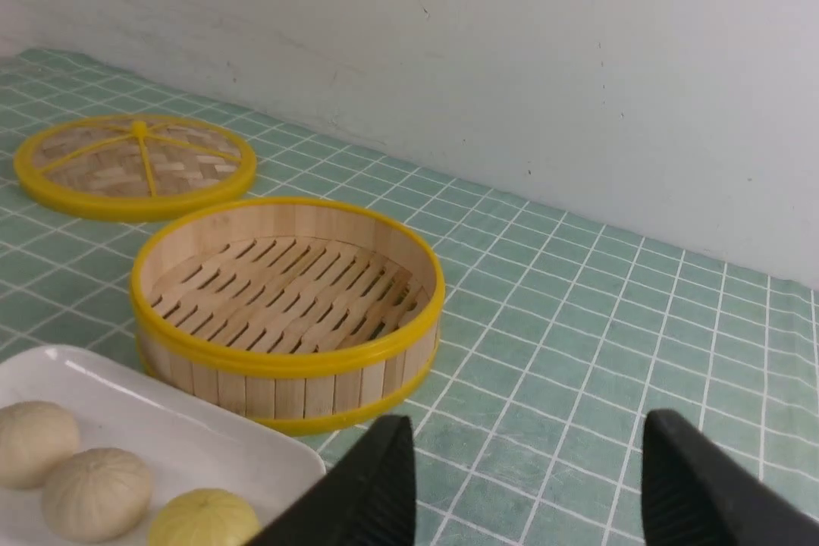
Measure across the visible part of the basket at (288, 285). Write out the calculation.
Physical size: about 21.3 cm
Edges: (130, 290), (437, 337)
Apparent size = sqrt((437 - 130)^2 + (337 - 290)^2) = 311 px
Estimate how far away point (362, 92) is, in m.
0.84
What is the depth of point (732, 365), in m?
0.62
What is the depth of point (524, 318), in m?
0.63
